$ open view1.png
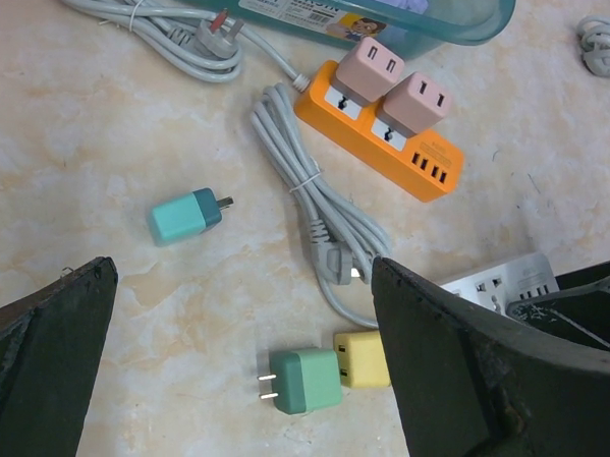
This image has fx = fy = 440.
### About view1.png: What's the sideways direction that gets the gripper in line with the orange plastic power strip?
Right

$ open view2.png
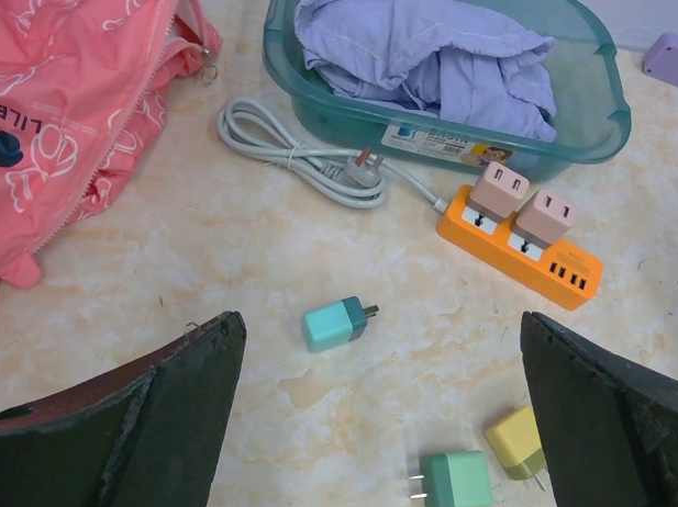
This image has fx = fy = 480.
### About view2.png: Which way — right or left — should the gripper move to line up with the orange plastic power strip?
Right

